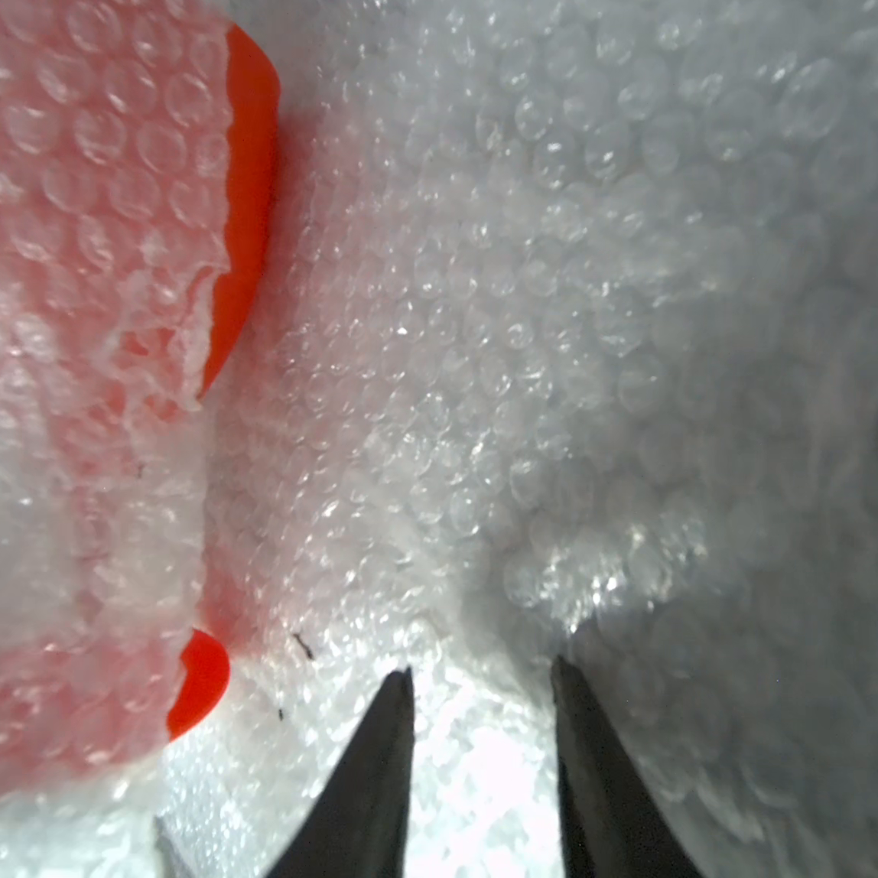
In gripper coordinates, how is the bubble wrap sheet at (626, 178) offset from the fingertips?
right 0.023 m, up 0.082 m, forward 0.037 m
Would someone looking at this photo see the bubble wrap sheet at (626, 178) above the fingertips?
yes
